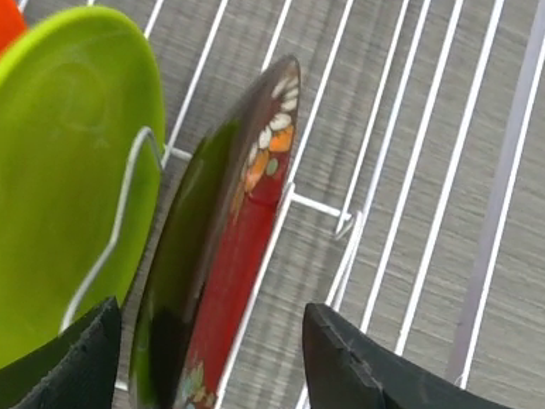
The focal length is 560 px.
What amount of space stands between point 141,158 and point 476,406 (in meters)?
0.172

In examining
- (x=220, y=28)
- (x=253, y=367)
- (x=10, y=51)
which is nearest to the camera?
(x=10, y=51)

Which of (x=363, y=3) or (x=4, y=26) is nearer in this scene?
(x=4, y=26)

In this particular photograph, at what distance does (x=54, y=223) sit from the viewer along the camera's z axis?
190 millimetres

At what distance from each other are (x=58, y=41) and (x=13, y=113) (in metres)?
0.026

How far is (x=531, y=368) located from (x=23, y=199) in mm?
280

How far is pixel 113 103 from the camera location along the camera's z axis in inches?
8.14

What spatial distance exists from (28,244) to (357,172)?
18.2 cm

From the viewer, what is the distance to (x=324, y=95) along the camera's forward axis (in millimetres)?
311

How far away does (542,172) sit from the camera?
33.6 centimetres

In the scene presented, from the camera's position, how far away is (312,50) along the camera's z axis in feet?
1.030

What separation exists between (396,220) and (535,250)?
87 mm

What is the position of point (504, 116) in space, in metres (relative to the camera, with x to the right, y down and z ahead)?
(0.134, -0.051, 0.337)

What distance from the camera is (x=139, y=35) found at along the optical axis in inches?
7.85

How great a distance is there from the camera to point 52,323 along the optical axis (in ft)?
0.664

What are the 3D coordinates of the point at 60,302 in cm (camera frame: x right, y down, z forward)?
(-8.1, 3.7, 20.4)

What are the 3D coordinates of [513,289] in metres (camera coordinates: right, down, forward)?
(0.134, 0.048, 0.318)

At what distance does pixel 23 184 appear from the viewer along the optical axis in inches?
6.55

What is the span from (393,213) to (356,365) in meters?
0.217

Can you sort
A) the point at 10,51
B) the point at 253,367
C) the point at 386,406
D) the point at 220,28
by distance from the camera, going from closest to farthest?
the point at 386,406, the point at 10,51, the point at 253,367, the point at 220,28

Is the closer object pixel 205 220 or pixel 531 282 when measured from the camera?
pixel 205 220

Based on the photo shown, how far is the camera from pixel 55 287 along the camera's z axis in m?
0.199
